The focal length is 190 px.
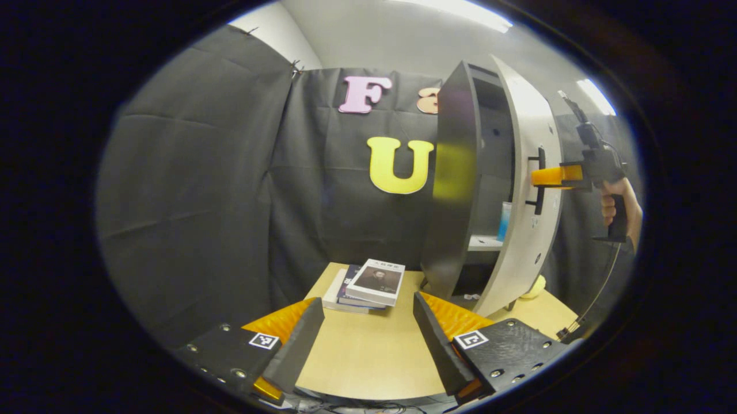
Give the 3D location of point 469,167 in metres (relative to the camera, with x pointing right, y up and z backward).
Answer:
(0.271, 0.129, -0.423)

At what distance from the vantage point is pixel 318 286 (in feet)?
2.317

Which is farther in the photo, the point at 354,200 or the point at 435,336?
the point at 354,200

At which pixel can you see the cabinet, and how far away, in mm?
[460,172], 479 mm

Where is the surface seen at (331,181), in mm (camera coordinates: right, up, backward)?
(-180, 161, -909)

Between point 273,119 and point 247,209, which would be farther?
point 273,119

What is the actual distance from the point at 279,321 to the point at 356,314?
0.583 meters

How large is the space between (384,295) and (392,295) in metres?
0.026

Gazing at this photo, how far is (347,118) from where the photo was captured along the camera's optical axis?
2.953 ft

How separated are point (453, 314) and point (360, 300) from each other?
1.749ft

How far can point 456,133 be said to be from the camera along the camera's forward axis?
0.501m

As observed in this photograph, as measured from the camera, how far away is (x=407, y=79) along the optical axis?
89.0 centimetres

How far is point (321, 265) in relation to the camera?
37.00 inches

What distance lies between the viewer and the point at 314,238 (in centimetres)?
92.8

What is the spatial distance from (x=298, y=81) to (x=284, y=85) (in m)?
0.117

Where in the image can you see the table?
[369,357]

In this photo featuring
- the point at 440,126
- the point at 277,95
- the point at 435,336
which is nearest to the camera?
the point at 435,336

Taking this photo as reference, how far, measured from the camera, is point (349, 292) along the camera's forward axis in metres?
0.559

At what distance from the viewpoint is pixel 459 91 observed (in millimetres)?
426
